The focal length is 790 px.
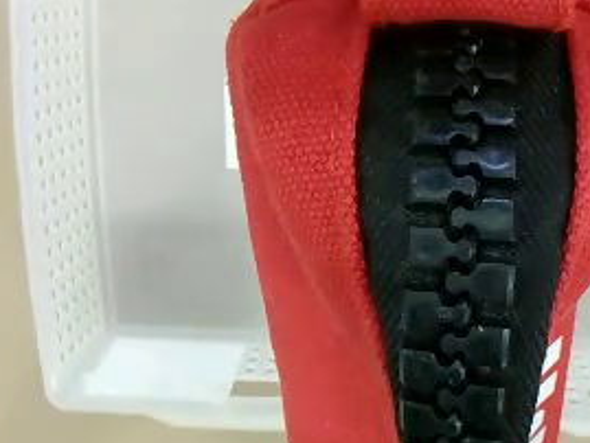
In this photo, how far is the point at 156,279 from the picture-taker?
466 millimetres

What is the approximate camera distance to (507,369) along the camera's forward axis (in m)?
0.089

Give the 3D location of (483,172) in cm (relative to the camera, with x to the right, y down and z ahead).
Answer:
(2.1, -0.6, 8.9)

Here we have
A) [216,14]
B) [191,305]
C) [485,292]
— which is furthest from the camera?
[191,305]

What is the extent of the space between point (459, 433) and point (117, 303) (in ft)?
1.318

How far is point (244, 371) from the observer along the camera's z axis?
437mm

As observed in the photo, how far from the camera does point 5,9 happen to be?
1.421 ft

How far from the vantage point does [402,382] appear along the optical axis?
0.093 m

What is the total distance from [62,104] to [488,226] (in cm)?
35.9

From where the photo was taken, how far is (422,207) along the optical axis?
0.296 ft

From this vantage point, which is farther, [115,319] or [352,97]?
[115,319]

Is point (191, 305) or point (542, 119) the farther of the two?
point (191, 305)

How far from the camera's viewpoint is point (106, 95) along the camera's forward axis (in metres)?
0.439

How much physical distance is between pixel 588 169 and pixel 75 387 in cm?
37.7

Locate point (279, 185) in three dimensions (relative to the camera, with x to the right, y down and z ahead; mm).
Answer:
(-2, -5, 100)

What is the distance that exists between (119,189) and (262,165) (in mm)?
364

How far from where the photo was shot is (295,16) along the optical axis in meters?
0.102

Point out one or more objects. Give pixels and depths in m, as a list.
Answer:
- pouch (448, 257): 0.089 m
